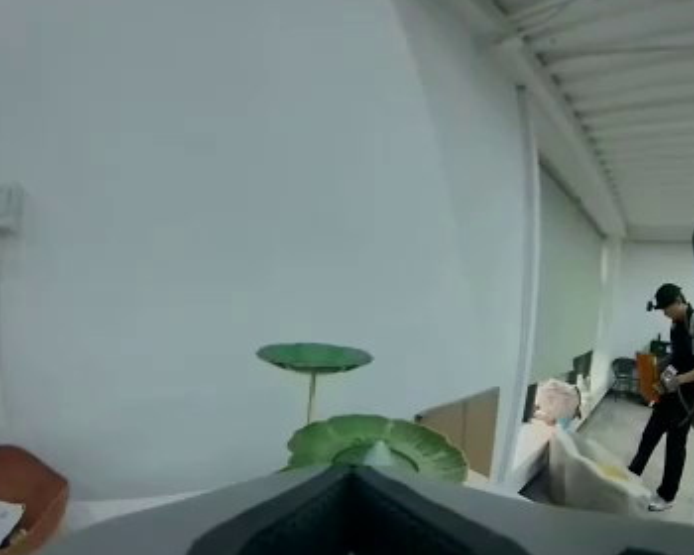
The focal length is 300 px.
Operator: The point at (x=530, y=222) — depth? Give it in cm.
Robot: 149.3
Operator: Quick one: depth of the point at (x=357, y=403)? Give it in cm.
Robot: 79.8
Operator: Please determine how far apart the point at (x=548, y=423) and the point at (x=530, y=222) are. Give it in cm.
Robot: 192.8
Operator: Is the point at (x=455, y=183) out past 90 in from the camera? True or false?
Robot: False
